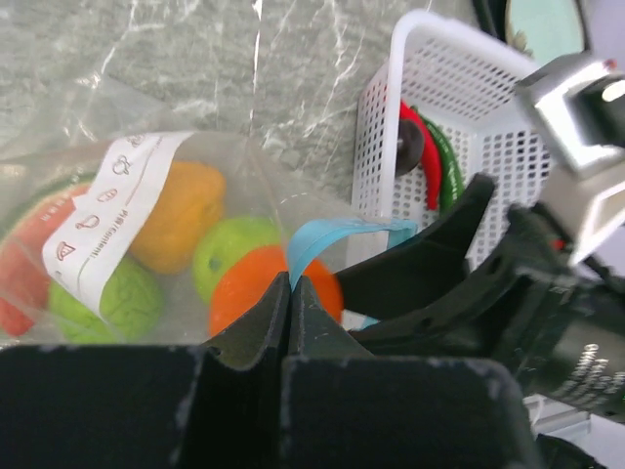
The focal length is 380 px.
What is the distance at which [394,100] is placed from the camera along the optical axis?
0.312m

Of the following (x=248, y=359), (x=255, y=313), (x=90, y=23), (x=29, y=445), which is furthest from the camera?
(x=90, y=23)

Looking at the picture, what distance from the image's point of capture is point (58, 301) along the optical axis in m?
0.242

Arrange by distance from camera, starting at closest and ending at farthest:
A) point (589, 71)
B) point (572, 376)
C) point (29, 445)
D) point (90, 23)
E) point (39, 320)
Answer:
point (29, 445)
point (589, 71)
point (572, 376)
point (39, 320)
point (90, 23)

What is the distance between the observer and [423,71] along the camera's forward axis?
15.58 inches

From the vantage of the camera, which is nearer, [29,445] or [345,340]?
[29,445]

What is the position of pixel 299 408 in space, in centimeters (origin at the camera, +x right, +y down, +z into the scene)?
(-0.1, 1.4, 3.0)

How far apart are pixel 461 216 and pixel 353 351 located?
14.7 cm

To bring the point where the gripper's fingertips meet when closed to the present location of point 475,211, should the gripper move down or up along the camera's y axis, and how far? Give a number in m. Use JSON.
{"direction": "up", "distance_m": 0.031}

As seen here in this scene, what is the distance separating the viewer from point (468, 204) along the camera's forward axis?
199 mm

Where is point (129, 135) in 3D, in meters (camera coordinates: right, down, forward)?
(-0.149, -0.084, 0.312)

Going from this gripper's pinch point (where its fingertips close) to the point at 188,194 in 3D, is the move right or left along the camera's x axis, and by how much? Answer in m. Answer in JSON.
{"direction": "left", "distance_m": 0.079}

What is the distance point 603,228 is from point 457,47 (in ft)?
0.950

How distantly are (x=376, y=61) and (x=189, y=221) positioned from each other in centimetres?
29.9

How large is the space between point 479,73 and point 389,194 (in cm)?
19.9

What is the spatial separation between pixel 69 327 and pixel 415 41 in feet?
1.187

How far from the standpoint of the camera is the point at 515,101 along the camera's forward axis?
442mm

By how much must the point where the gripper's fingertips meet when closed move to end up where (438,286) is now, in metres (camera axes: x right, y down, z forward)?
(0.079, 0.011, 0.070)

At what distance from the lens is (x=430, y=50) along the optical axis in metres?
0.362

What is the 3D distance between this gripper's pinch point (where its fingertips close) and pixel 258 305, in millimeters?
43

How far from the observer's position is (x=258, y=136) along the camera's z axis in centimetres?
36.6

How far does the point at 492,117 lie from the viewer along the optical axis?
0.476 meters

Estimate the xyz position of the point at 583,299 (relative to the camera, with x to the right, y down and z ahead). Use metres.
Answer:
(0.099, 0.023, 0.138)

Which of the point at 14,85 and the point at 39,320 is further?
the point at 14,85

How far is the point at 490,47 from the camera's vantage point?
0.364 m

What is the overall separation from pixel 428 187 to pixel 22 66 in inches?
15.75

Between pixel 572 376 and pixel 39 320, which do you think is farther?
pixel 39 320
